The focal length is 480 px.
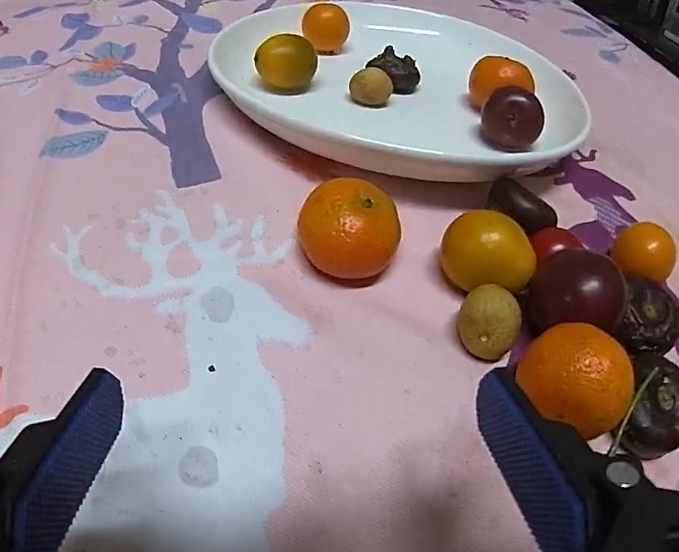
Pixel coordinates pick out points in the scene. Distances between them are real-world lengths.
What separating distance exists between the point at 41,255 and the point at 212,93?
158 mm

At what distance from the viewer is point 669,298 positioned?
0.18 m

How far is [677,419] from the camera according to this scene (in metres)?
0.15

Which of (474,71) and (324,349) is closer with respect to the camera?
(324,349)

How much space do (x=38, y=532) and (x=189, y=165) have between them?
8.16 inches

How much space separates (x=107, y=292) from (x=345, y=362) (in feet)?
0.33

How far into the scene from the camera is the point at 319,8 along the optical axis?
1.062 feet

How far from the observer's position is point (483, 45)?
1.198ft

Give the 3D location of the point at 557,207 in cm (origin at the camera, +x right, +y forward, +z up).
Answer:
(12.5, 25.4, 3.7)

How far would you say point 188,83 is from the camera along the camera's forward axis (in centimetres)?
29.4

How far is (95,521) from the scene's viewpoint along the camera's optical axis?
0.12m

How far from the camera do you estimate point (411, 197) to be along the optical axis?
0.24m

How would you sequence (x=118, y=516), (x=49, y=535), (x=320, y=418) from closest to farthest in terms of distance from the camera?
(x=49, y=535)
(x=118, y=516)
(x=320, y=418)

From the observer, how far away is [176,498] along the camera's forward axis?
0.434 ft

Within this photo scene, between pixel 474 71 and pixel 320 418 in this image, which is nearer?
pixel 320 418

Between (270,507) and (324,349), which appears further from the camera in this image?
(324,349)

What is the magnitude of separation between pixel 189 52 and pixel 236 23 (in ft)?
0.15

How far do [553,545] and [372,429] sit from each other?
92 millimetres

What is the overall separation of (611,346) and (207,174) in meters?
0.20

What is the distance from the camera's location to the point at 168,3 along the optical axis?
15.63 inches

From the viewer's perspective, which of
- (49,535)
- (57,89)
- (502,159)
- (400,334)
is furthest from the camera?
(57,89)

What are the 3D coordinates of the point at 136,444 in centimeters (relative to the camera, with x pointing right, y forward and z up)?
(-6.5, 14.2, -5.6)

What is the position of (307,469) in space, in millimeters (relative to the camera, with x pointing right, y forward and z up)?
(-9, 146, -62)
